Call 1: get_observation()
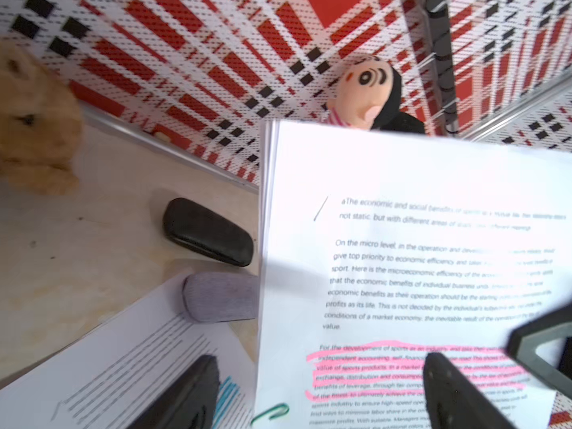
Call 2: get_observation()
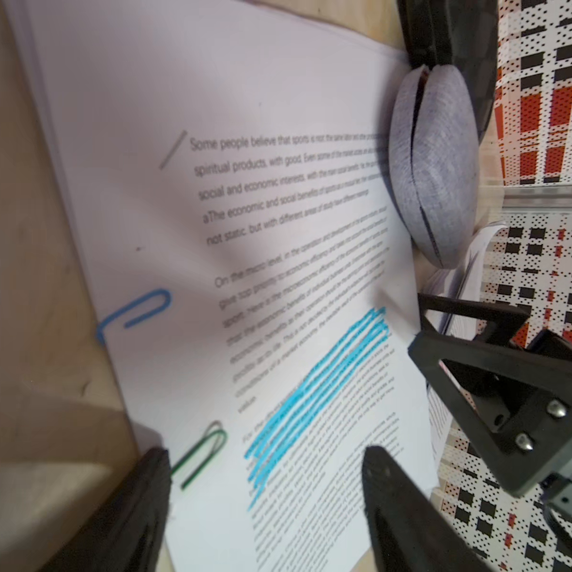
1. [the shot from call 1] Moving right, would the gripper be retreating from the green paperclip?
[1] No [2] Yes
2
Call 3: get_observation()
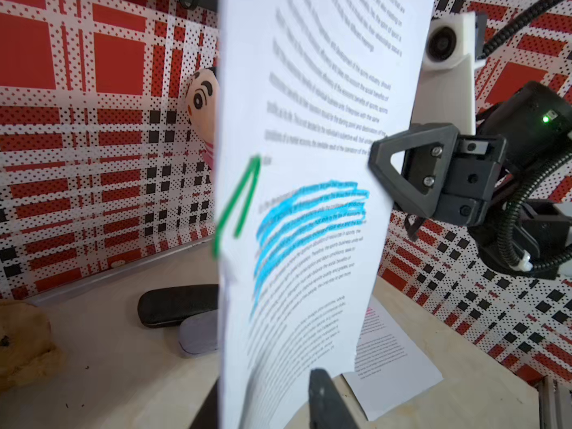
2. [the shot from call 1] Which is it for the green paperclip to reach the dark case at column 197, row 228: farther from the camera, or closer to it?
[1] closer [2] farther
2
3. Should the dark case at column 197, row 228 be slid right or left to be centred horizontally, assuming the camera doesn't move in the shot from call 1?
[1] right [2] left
1
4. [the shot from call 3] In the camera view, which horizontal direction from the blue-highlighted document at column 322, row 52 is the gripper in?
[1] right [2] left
2
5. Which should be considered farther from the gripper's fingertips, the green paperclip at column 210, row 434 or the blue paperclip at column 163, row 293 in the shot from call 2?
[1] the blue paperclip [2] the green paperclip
1
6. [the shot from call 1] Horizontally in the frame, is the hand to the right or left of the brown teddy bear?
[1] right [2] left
1
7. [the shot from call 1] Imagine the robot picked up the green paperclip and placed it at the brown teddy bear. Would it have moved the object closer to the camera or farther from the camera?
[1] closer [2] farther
2
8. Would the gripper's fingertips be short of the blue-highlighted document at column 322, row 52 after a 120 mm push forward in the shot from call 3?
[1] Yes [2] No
2
